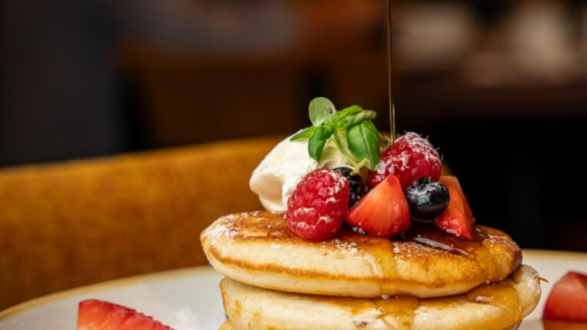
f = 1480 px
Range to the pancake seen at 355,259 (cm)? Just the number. 44.3
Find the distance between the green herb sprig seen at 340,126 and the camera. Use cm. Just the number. 47.6
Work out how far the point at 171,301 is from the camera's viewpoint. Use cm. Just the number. 54.5
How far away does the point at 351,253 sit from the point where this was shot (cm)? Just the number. 44.4
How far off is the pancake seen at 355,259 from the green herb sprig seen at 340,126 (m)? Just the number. 0.054
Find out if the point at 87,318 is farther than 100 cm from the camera No
